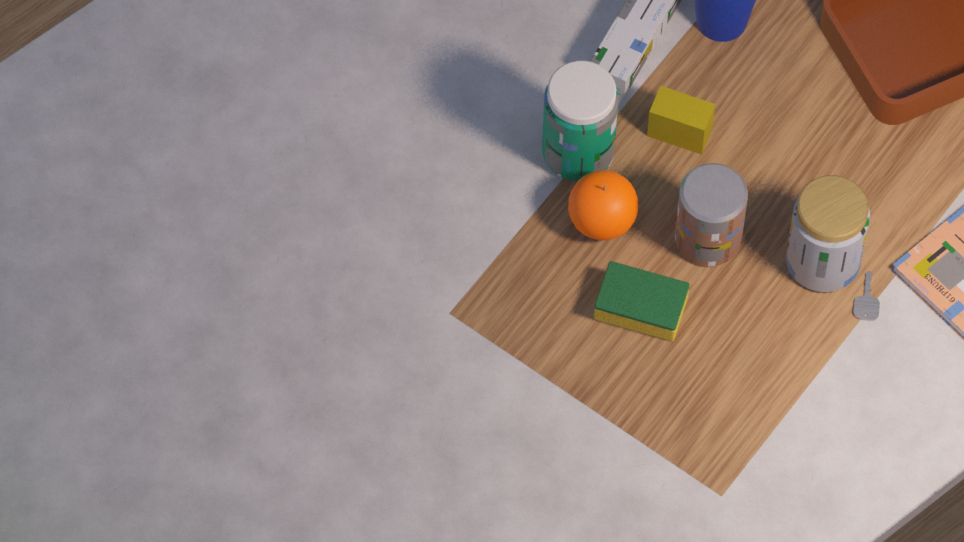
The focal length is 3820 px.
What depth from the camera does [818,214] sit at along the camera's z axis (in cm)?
409.3

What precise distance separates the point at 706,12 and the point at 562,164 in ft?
0.80

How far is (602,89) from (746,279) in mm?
267

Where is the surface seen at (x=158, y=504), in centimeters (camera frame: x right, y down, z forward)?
(-34.5, 25.0, 407.3)

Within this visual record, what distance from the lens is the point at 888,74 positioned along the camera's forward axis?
14.173ft

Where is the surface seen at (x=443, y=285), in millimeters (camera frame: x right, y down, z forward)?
(-42, 16, 4197)

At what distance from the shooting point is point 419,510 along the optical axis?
160.32 inches

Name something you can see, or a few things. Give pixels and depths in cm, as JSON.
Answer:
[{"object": "jar", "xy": [579, 120], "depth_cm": 413.6}]

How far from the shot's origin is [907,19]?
4.35 m

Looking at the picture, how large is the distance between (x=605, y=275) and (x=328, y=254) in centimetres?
30.8

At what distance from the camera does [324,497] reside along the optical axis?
4.08 m

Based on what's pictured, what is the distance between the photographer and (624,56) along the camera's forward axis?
4.29m

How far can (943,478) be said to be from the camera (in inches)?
161.16

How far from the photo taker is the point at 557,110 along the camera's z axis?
414.0cm

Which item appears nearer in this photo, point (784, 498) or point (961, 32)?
point (784, 498)

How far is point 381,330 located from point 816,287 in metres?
0.48
